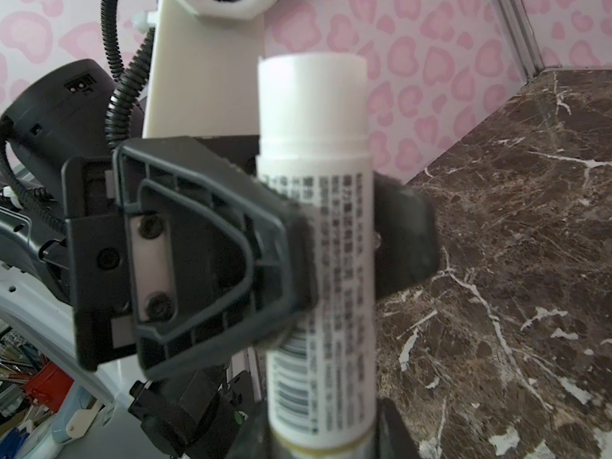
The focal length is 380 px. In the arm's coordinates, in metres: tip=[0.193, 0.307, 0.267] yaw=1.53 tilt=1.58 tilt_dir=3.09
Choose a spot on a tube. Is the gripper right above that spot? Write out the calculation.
Tube: at (313, 162)
Where the gripper would land: (315, 390)
Gap right in the picture ≈ 0.031 m
Gap up in the picture ≈ 0.003 m
Picture right, in the arm's axes = (cos(yaw), sin(yaw)) = (cos(1.53), sin(1.53)) = (0.041, 0.999)
Picture up, in the arm's axes = (-sin(yaw), cos(yaw)) = (-0.999, 0.041)
Move = gap right × picture right + gap up × picture up = 0.031 × (0.041, 0.999) + 0.003 × (-0.999, 0.041) = (-0.002, 0.031) m
Target = tip + move = (0.193, 0.307) + (-0.002, 0.031) = (0.191, 0.338) m
Length of the move = √((-0.002)² + 0.031²) = 0.031 m
Lined up (within 0.02 m)? 0.031 ≥ 0.02, so no
